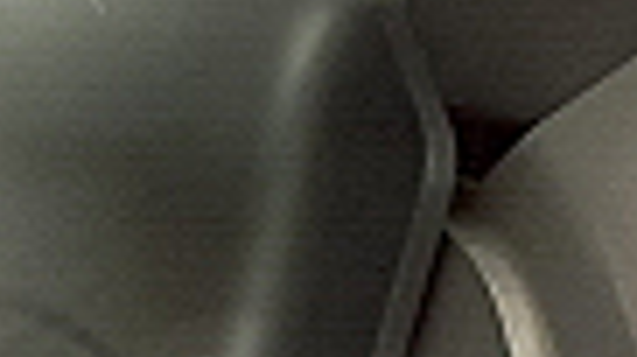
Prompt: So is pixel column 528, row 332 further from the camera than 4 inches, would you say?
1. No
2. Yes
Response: 2.

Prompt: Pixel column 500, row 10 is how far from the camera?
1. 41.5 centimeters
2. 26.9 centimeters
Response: 2.

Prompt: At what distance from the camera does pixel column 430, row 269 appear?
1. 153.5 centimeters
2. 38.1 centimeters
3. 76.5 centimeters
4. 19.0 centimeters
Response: 4.

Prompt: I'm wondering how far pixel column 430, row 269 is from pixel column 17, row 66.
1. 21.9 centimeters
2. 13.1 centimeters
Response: 2.

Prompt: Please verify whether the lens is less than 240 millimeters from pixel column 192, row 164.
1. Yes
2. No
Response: 1.

